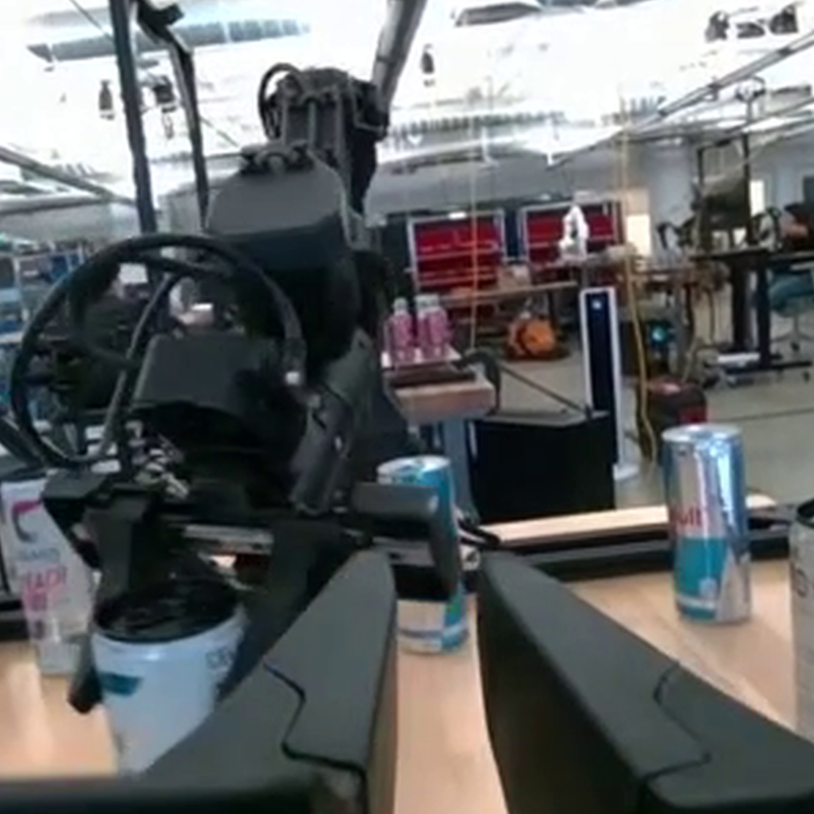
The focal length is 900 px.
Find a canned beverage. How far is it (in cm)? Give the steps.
Location: (700, 448)
Edges: (700, 424), (713, 621)
Size in the image = sqrt((713 - 700)^2 + (621 - 424)^2) = 197 px
Actual size ≈ 13.8 cm
Depth = focal length * actual size / size in the image = 900 * 13.8 / 197 = 63.0 cm
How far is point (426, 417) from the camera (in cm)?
214.0
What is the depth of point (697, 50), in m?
4.89
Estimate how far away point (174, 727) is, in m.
0.31
